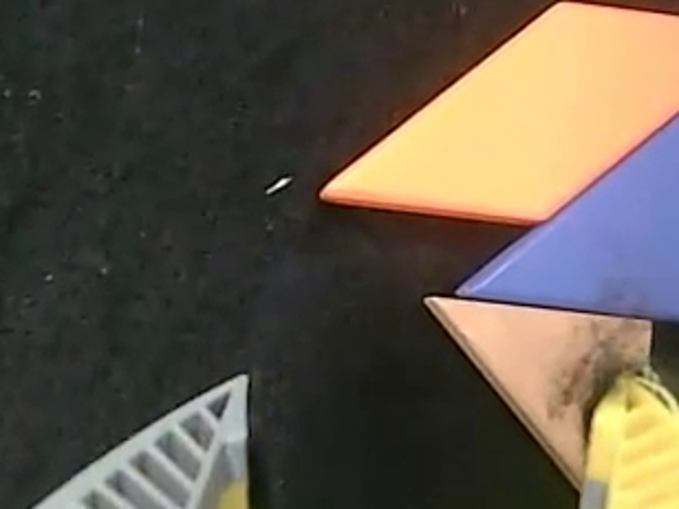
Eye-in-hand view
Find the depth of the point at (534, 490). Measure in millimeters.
It's 155 mm away.

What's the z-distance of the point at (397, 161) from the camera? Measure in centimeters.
Depth: 14.8 cm.

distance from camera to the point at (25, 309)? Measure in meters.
That's 0.150 m.

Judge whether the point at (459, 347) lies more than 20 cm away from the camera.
no

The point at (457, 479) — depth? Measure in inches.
6.1 in from the camera.

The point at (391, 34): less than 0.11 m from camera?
no

